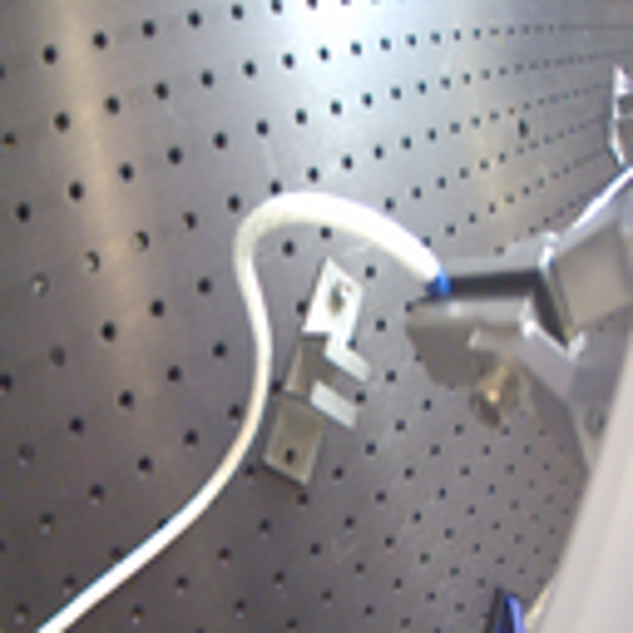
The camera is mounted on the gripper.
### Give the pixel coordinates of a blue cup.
There isn't a blue cup in this view.

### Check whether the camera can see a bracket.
yes

